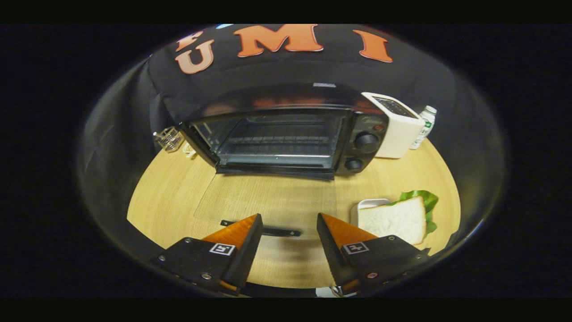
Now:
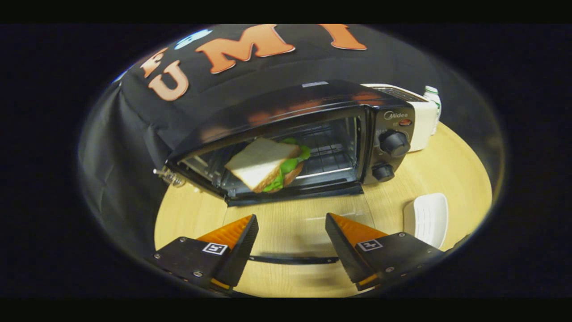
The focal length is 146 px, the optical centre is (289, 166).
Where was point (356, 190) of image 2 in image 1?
[329, 176]
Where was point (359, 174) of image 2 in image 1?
[334, 163]
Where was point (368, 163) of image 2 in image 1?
[342, 154]
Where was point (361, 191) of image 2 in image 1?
[332, 178]
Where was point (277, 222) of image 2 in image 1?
[255, 194]
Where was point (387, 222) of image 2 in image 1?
[350, 210]
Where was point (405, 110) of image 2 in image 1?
[381, 118]
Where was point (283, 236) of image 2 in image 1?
[257, 207]
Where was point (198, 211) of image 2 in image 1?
[185, 175]
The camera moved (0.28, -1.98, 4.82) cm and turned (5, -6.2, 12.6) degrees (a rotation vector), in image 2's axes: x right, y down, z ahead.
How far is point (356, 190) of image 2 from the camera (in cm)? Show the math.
In image 1: (329, 176)
Lens distortion: too large to triangulate
Depth by eye: about 23.3 cm
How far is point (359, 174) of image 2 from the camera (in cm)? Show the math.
In image 1: (334, 163)
Lens distortion: too large to triangulate
Depth by eye: about 21.3 cm
